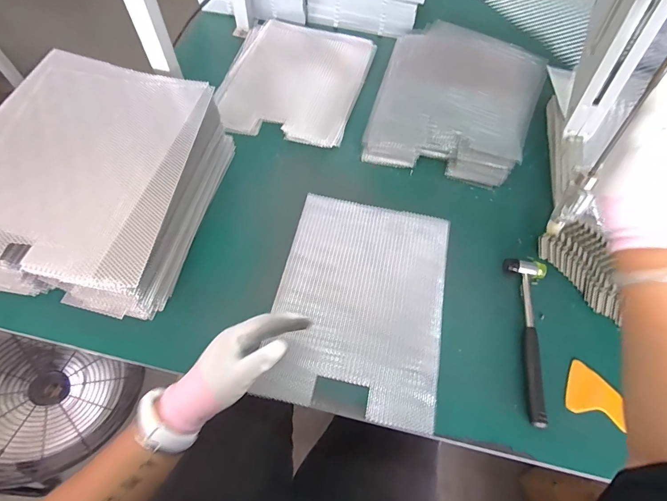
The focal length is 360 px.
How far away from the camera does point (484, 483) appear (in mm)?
957

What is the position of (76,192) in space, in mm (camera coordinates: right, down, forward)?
(-328, -74, 461)

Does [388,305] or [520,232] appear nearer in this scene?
[388,305]

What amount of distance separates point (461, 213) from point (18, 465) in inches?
44.30

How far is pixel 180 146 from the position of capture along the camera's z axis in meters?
0.488

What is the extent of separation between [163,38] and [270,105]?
0.699 feet

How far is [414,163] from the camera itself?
66.6 centimetres

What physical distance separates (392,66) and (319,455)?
30.56 inches

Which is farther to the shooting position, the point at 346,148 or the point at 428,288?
the point at 346,148

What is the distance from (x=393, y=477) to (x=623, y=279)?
455 mm

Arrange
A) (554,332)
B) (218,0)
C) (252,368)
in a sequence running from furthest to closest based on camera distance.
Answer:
(218,0) > (554,332) > (252,368)

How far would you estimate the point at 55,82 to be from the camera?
522 millimetres

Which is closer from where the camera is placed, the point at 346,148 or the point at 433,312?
the point at 433,312

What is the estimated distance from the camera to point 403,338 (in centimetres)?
51.6

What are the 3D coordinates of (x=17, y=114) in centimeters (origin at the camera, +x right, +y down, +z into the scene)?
(-43.2, -18.5, 49.6)

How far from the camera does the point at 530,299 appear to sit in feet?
1.805

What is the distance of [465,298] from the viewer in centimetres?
56.1

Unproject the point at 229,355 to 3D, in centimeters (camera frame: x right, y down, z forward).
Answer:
(-10.7, 11.0, 37.2)

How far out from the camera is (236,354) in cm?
37.4

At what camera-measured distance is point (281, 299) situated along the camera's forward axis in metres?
0.534

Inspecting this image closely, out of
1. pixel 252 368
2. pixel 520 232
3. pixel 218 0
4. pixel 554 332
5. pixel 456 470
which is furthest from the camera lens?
pixel 456 470

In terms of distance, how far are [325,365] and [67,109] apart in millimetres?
499

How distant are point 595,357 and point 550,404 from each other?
10.3 centimetres
